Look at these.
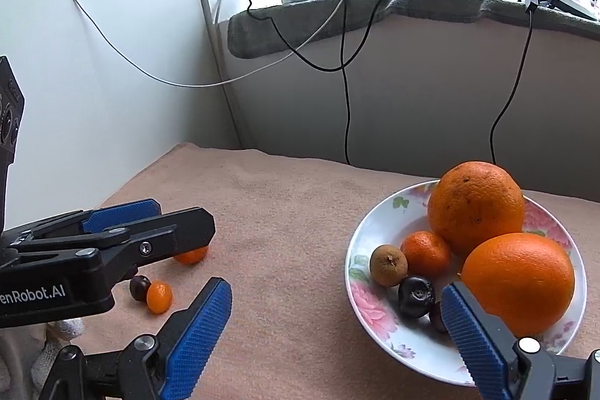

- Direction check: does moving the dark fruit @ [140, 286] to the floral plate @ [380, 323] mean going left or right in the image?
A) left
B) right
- B)
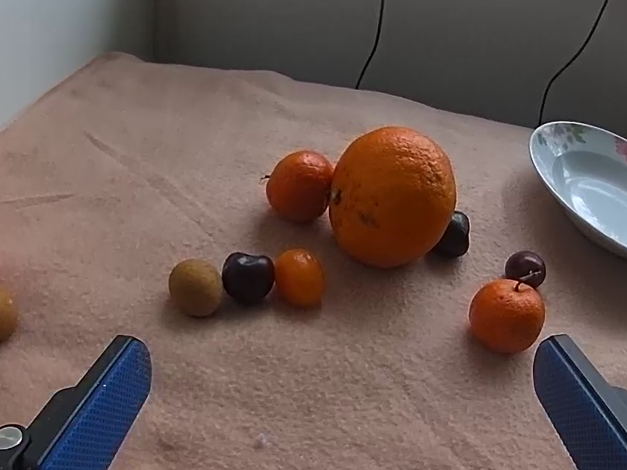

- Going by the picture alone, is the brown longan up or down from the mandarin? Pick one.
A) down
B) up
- A)
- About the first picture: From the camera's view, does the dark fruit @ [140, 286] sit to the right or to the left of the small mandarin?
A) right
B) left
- B)
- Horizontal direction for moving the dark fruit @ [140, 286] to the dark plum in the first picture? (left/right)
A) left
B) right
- B)
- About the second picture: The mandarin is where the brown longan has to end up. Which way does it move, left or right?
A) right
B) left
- A)
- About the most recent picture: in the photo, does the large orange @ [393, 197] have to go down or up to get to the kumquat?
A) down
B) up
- A)
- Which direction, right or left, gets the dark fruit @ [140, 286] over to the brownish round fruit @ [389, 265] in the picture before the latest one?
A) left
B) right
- B)
